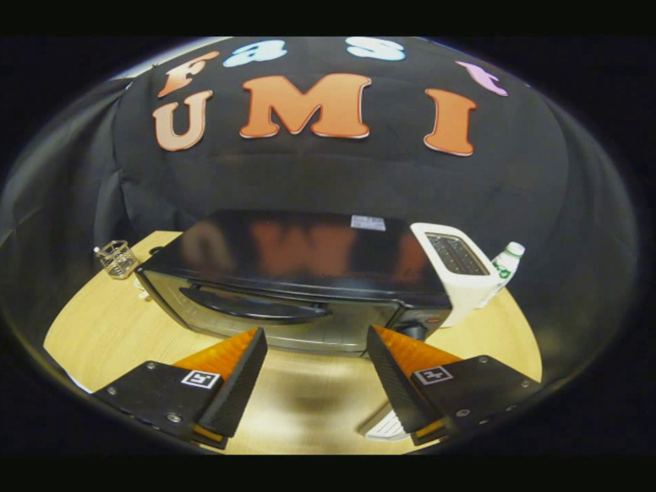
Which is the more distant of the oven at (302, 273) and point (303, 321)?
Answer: the oven at (302, 273)
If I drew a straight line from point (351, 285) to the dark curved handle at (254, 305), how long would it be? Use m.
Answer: about 0.100m
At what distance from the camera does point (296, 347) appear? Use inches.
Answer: about 11.8in
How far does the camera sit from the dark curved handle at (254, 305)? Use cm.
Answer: about 20.4cm
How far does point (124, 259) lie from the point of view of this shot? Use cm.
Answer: about 51.0cm
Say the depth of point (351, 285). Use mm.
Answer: about 223mm
